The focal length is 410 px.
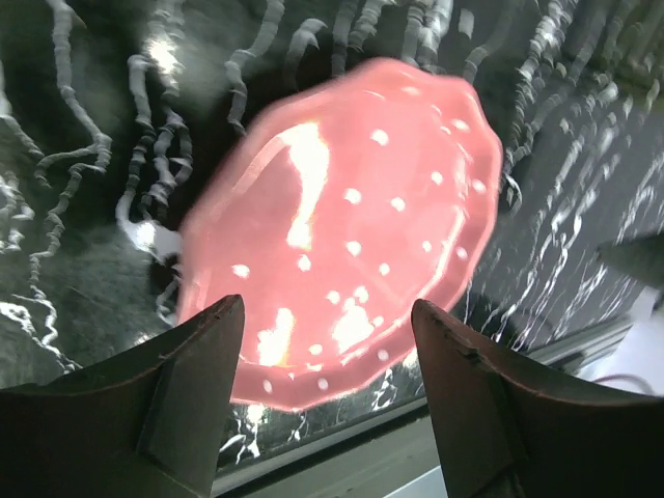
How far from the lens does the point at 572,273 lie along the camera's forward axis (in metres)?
0.454

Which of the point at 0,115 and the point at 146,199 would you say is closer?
the point at 0,115

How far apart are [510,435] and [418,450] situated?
1.404 ft

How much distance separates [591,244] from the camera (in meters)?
0.444

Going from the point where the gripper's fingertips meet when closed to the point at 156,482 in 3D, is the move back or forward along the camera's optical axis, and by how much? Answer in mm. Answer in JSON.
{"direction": "back", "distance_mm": 73}

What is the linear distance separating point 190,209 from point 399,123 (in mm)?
103

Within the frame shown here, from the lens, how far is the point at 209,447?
0.107 meters

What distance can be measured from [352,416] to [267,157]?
9.69 inches

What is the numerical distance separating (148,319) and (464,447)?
146 mm

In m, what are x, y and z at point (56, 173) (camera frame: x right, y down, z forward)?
(-0.093, -0.027, 0.135)

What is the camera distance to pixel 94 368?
3.08 inches

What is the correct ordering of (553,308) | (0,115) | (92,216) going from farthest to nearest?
(553,308)
(92,216)
(0,115)

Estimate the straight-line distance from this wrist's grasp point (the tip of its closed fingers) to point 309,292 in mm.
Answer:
68

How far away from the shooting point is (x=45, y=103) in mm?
124

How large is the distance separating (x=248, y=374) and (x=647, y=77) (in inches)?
15.18

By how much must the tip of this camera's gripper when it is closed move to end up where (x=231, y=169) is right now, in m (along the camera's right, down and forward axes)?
(-0.038, -0.052, 0.009)

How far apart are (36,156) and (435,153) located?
17.4 centimetres

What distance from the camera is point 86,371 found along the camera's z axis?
76 millimetres

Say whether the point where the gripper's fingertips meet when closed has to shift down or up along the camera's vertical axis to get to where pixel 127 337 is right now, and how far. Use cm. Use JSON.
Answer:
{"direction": "down", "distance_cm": 1.9}

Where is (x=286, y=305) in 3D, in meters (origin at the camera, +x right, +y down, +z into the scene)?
(-0.024, 0.028, 0.212)

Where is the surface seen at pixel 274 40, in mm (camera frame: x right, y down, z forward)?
(-23, -81, 153)

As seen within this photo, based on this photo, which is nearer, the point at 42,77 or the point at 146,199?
the point at 42,77

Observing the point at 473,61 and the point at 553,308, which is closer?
the point at 473,61

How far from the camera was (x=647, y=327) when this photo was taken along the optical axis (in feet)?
2.489

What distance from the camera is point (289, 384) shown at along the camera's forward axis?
0.771 ft

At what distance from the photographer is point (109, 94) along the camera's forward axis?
0.434ft

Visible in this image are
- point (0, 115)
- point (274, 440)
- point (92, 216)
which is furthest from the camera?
point (274, 440)
